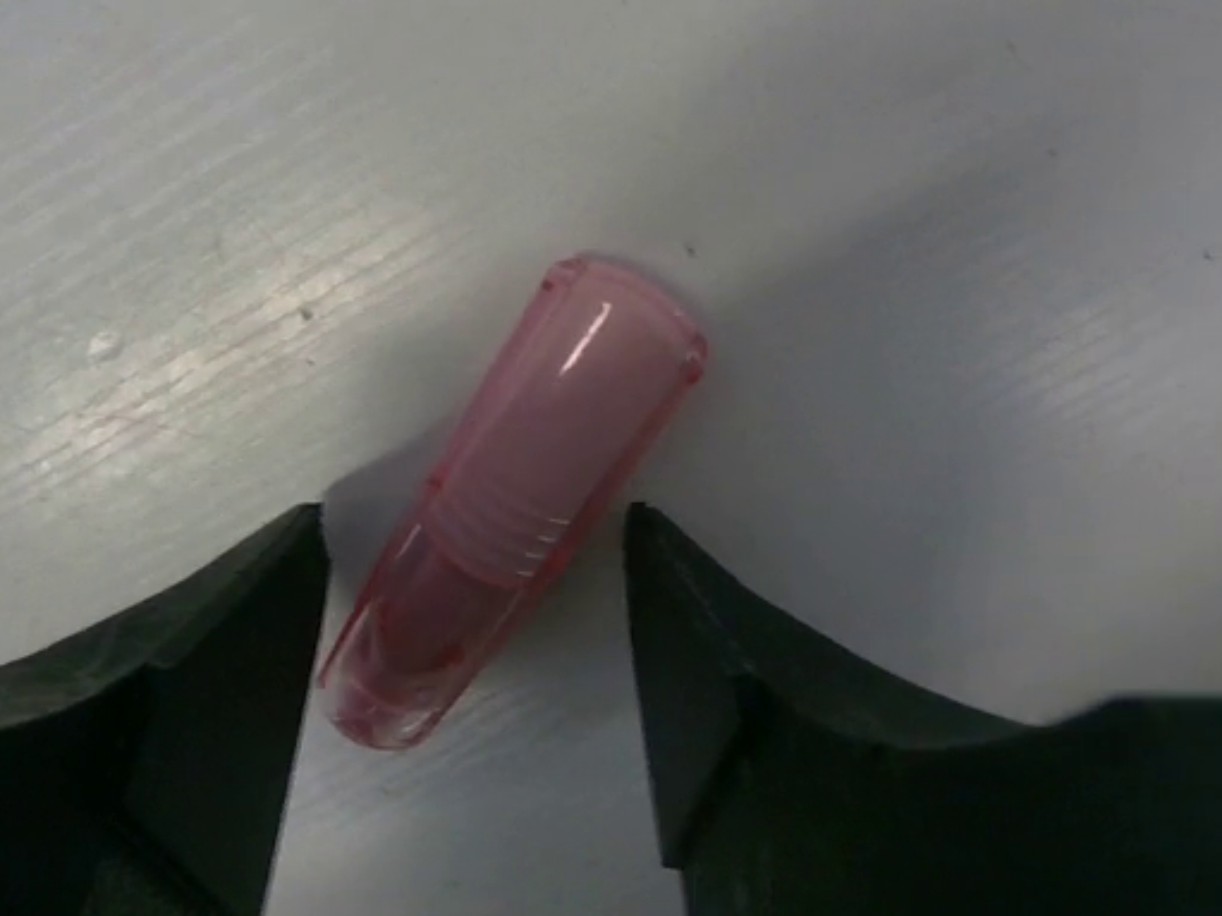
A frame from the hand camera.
please estimate depth for the pink-capped bottle located at 587,383
[A] 0.13 m
[B] 0.04 m
[C] 0.23 m
[D] 0.08 m
Answer: [A] 0.13 m
Am I right that the pink-capped bottle located at 587,383 is wider than 0.011 m?
[A] Yes
[B] No
Answer: [A] Yes
What's the real length of the pink-capped bottle located at 587,383, longest dimension?
[A] 0.02 m
[B] 0.04 m
[C] 0.08 m
Answer: [C] 0.08 m
